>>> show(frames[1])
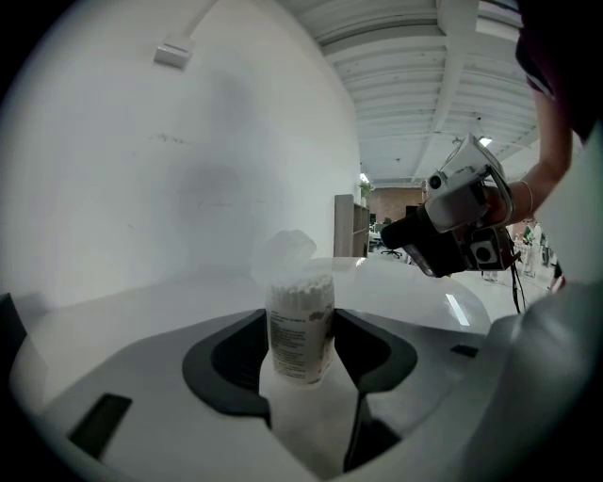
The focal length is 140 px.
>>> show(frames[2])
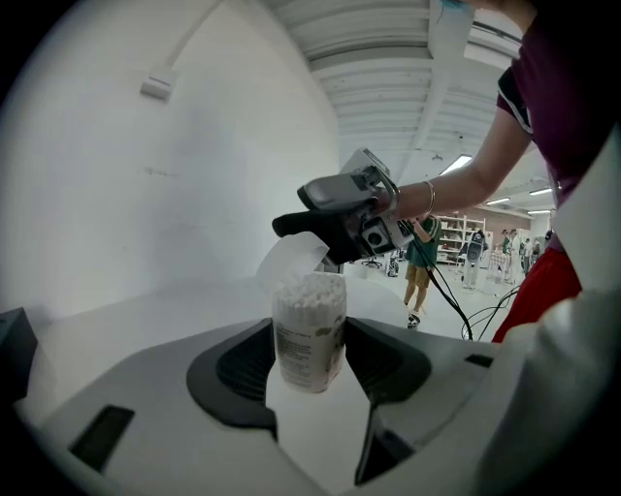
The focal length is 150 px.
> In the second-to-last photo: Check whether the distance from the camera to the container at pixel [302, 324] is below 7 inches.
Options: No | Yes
Yes
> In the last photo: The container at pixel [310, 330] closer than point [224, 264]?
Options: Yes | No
Yes
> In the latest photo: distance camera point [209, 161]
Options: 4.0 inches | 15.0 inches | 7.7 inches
15.0 inches
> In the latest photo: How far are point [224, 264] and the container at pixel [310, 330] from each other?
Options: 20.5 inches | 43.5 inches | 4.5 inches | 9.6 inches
20.5 inches
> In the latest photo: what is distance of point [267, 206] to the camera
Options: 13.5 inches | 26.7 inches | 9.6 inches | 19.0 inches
26.7 inches
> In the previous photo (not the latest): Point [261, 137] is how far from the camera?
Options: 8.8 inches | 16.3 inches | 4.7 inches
16.3 inches
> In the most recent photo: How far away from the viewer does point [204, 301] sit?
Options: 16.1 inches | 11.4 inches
11.4 inches
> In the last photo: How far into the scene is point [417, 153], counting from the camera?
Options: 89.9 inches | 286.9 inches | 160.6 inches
89.9 inches
